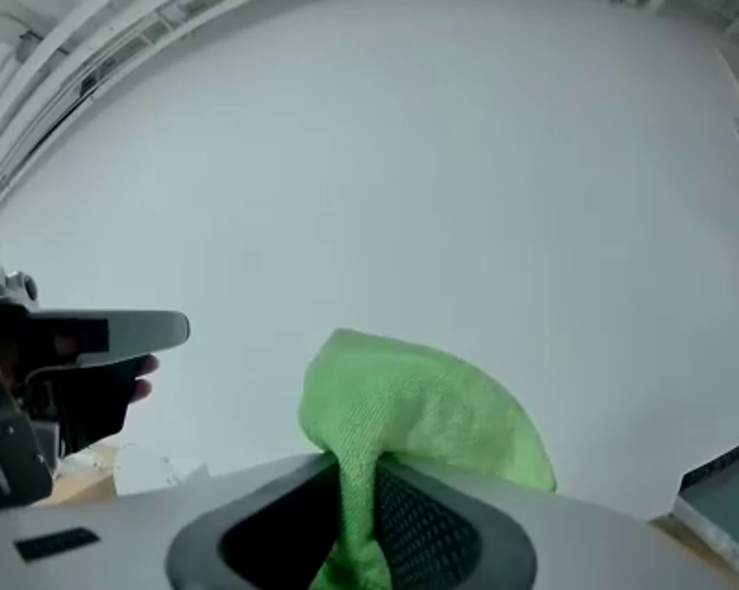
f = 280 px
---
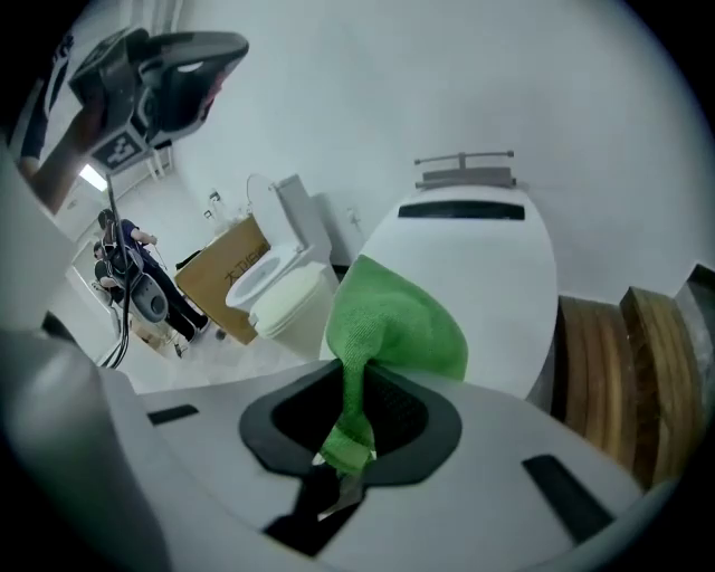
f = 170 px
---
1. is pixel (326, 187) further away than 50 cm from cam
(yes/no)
yes
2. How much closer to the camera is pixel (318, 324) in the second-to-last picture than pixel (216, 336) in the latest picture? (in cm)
39
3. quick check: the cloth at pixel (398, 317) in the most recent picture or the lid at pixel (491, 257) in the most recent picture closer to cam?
cloth
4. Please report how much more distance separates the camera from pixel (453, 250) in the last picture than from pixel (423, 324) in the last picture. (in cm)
18
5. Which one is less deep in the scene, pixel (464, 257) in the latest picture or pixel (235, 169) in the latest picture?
pixel (464, 257) in the latest picture
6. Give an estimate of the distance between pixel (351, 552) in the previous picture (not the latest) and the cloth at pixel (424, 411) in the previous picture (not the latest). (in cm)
7
